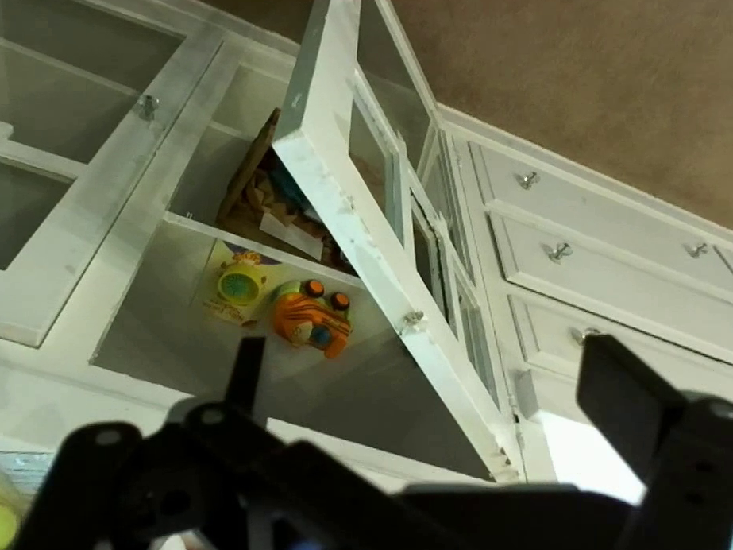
i need the depth for the shelf at (172,300)
(in cm)
81.8 cm
Estimate the camera's range to point (361,397). (in cm)
86.0 cm
What depth does the camera see the yellow-green toy at (241,285) at? (in cm)
79.1 cm
Please report the distance between the lens and the orange toy car at (312,317). (in cm)
78.0 cm
